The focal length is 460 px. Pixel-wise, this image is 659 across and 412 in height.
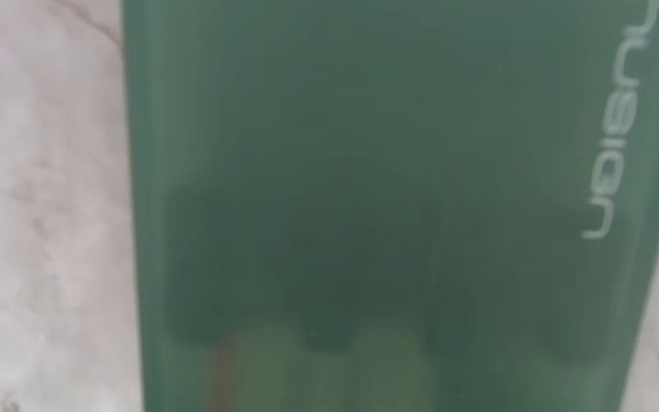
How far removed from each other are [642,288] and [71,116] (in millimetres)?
107

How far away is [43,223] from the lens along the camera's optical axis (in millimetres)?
86

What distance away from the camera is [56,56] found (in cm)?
8.3

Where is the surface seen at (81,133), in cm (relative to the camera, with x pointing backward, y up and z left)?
(-8.4, 1.1, 4.3)

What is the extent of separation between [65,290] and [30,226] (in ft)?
0.04

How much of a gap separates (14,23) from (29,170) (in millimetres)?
22

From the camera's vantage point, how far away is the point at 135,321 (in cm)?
8.9

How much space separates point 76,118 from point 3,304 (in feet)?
0.12

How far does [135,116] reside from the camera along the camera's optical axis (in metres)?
0.08

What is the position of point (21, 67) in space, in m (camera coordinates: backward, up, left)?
(-0.083, 0.021, 0.051)

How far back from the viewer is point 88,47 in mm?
83

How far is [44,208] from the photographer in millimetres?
86

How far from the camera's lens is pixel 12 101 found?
84mm

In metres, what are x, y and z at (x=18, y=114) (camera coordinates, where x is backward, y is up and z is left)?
(-0.084, 0.014, 0.053)

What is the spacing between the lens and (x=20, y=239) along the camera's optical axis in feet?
0.28

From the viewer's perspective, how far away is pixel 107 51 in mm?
83
